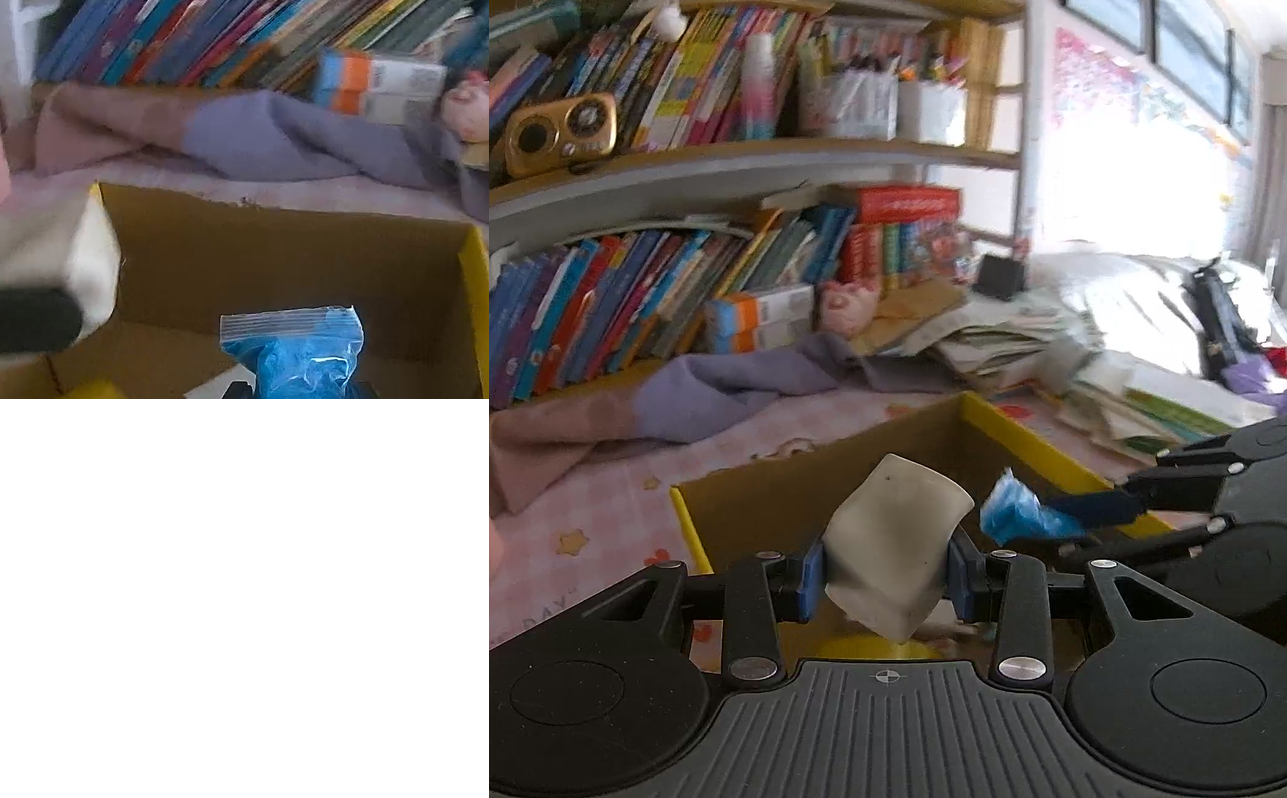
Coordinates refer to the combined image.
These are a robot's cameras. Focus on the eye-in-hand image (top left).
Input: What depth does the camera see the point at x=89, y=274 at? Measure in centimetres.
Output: The camera is 14.1 cm from the point at x=89, y=274.
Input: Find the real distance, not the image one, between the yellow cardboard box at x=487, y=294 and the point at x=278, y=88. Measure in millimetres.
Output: 488 mm or so.
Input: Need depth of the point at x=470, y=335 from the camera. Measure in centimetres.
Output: About 24.8 cm from the camera.
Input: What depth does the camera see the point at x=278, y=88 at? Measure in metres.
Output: Roughly 0.681 m from the viewpoint.
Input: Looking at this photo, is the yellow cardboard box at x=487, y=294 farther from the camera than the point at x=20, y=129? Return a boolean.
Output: False
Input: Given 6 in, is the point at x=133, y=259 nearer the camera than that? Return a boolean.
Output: False
